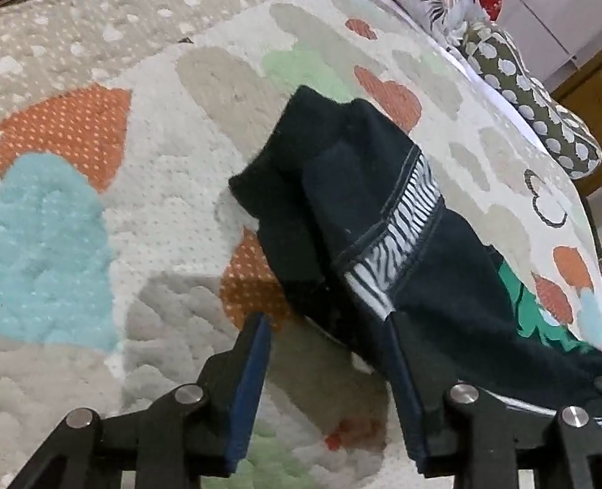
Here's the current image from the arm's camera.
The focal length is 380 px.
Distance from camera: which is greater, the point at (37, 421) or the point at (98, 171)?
the point at (98, 171)
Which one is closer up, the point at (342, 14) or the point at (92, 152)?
the point at (92, 152)
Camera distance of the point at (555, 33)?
151.2 cm
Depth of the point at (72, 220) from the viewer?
15.1 cm
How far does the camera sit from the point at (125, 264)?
16.0 cm
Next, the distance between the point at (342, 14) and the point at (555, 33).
195.2 cm
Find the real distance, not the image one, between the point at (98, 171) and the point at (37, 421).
12.2 cm
